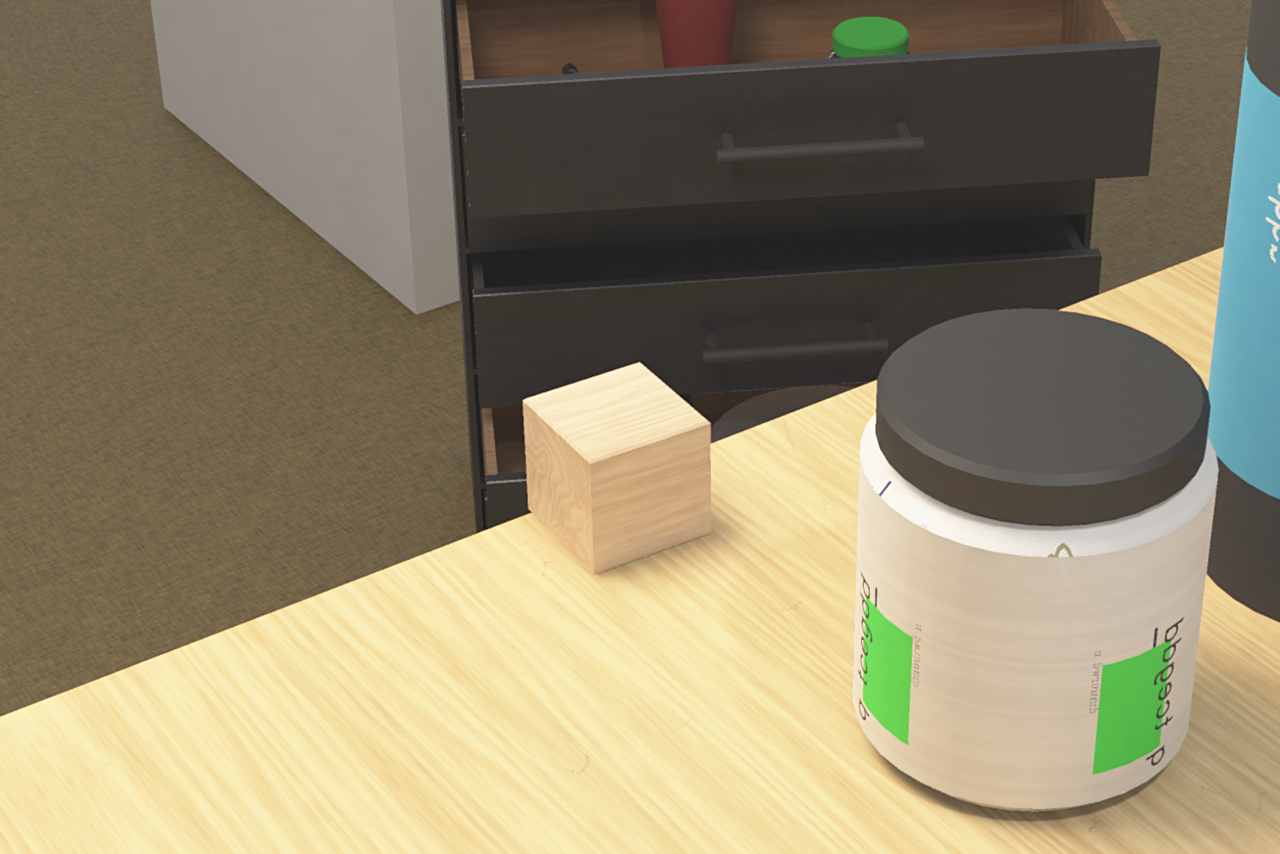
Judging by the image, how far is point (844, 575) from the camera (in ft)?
2.51

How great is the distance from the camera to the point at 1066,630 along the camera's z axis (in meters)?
0.64

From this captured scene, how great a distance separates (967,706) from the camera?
0.66 m

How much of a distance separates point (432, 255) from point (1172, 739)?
2073 mm

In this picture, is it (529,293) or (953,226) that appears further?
(953,226)

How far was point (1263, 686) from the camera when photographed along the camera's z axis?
0.72m

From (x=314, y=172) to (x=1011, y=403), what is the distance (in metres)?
2.25

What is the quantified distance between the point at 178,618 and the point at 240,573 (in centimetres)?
8.0

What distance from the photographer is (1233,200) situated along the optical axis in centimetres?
71.1

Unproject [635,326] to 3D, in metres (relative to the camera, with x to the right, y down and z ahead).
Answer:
(-0.004, -0.080, 2.106)

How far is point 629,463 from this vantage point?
0.75 meters

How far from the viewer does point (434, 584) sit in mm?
766

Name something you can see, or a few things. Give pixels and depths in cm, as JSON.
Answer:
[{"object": "jar", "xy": [1032, 557], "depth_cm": 62.7}]

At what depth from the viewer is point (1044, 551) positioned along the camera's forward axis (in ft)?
2.06

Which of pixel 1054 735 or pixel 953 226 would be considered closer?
pixel 1054 735

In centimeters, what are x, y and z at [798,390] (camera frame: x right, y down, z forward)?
(13.9, -3.2, 231.7)

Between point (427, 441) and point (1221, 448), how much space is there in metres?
1.83

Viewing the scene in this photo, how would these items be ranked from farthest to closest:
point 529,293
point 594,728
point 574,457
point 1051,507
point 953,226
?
point 953,226
point 529,293
point 574,457
point 594,728
point 1051,507
